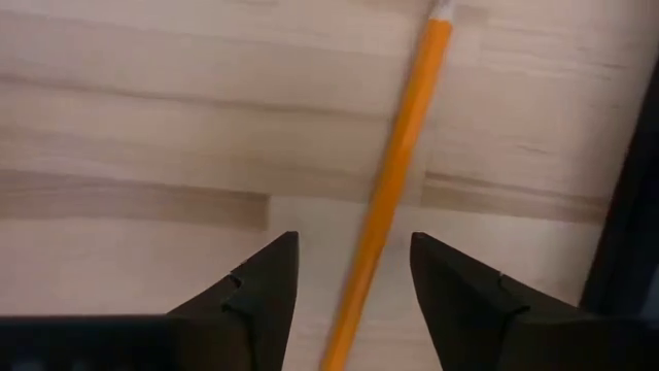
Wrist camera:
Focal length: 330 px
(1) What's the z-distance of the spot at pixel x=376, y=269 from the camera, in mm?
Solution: 121 millimetres
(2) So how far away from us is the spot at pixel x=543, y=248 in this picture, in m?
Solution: 0.122 metres
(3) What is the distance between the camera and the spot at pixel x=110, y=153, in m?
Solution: 0.108 metres
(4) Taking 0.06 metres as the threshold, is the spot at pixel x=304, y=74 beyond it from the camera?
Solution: yes
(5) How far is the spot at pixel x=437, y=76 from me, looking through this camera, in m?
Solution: 0.104 metres
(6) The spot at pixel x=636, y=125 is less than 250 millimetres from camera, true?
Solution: yes
